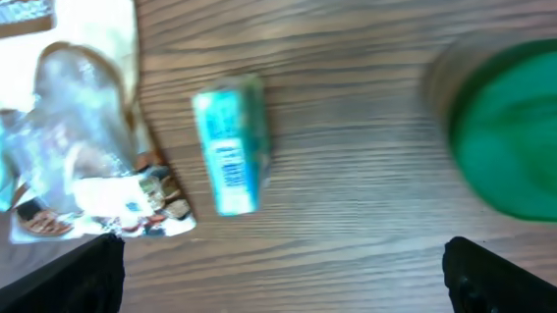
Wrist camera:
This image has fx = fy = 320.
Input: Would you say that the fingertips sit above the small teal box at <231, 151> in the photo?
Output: No.
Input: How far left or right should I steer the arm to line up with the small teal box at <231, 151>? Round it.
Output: 3 centimetres to the left, roughly.
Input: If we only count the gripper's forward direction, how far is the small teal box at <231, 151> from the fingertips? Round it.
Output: Approximately 8 centimetres.
